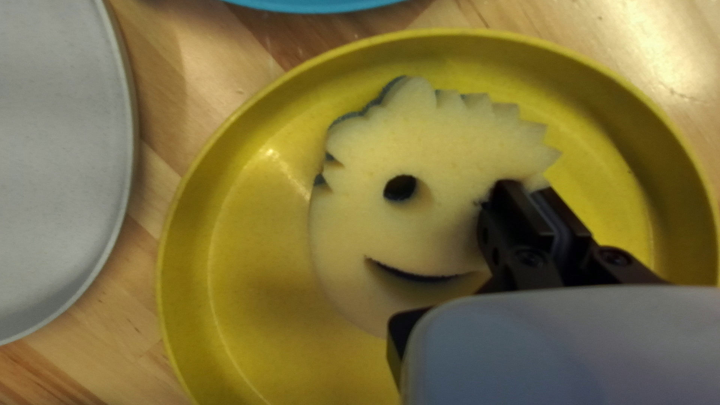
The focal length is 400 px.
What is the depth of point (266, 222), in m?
0.19
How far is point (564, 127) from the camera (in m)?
0.17
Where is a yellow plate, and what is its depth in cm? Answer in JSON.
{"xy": [266, 349], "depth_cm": 21.5}
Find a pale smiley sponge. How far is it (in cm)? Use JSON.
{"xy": [423, 149], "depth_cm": 14.3}
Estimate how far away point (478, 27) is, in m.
0.16
